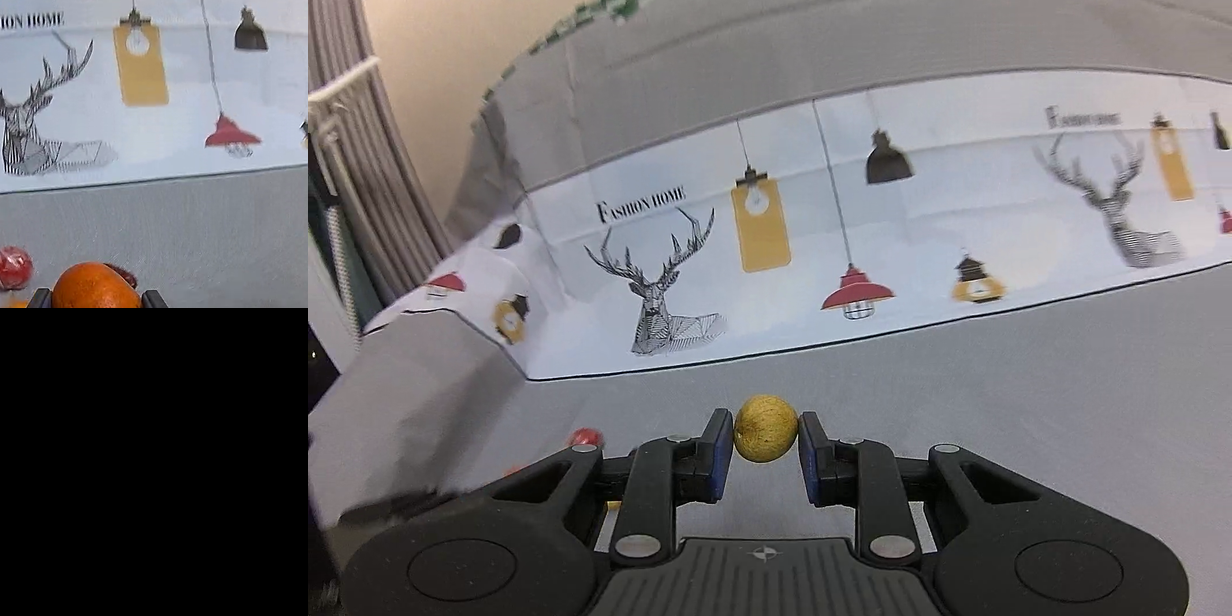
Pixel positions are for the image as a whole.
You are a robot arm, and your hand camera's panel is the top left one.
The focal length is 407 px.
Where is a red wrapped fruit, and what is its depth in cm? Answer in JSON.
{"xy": [10, 268], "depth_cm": 27.1}
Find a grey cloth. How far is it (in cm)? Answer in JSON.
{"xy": [276, 251], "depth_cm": 32.4}
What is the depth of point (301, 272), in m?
0.303
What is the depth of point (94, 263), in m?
0.147
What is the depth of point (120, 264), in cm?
31.1
